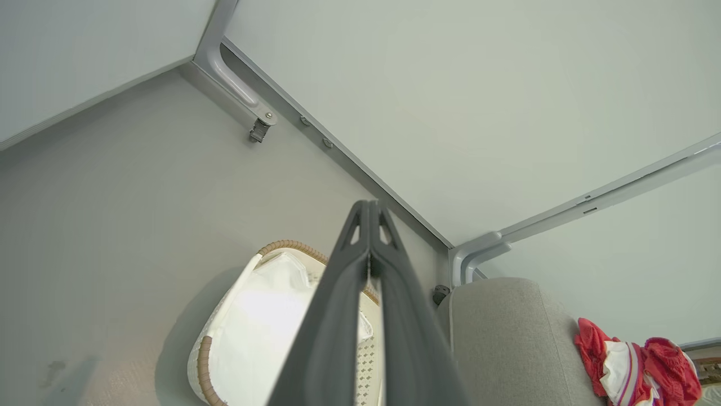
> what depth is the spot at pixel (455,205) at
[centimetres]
86 cm
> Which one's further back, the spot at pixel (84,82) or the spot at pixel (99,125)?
the spot at pixel (99,125)
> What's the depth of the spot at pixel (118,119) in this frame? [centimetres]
51 cm
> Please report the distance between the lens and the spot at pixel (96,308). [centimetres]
37 cm
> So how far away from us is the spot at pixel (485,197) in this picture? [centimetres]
82 cm
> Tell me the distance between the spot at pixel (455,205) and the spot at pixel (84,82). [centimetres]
86 cm
